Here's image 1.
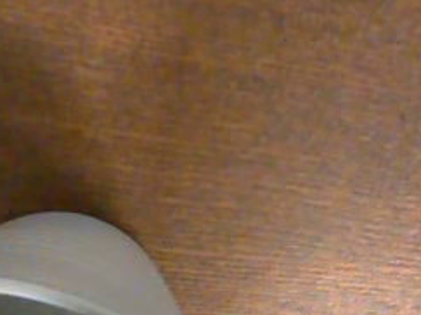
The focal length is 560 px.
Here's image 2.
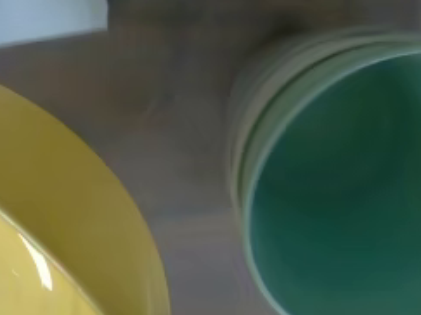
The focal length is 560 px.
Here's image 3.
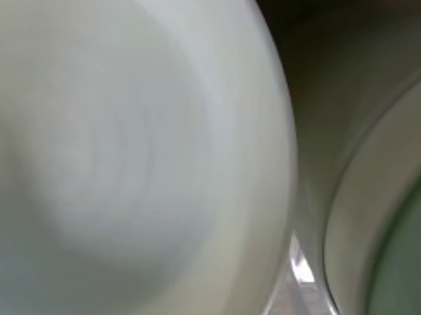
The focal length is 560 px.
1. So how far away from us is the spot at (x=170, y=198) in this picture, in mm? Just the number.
164
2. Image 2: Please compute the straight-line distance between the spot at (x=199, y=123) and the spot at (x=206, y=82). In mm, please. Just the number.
19
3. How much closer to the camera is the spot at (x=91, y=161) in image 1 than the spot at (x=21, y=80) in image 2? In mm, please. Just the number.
100
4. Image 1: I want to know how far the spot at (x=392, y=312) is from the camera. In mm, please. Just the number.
164
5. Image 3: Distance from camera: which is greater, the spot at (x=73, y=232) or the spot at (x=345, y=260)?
spot at (x=73, y=232)
